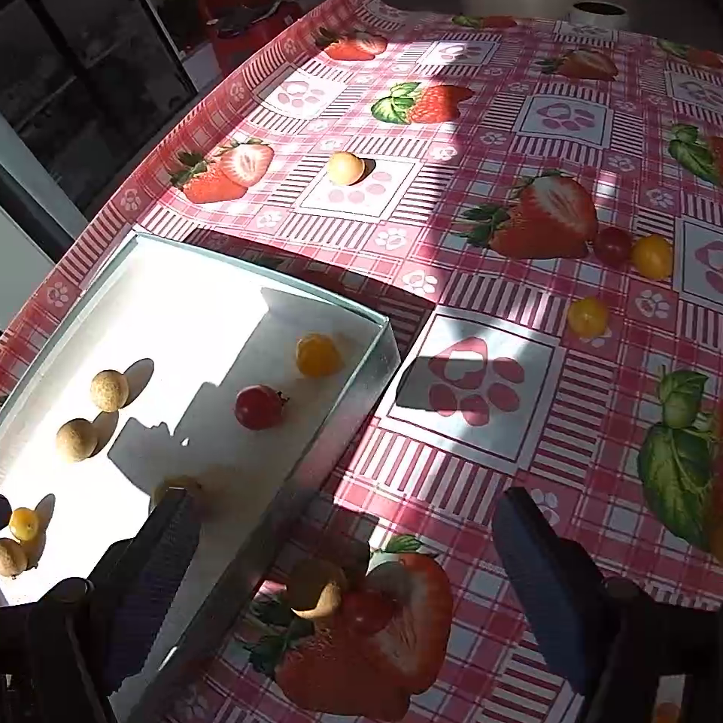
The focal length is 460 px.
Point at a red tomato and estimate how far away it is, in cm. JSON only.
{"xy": [257, 405], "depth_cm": 21.1}
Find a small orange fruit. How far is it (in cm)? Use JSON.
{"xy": [587, 314], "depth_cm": 19.0}
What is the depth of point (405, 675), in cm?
15.3
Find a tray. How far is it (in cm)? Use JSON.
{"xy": [211, 324], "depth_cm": 26.8}
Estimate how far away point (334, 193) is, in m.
0.306
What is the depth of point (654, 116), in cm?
26.6
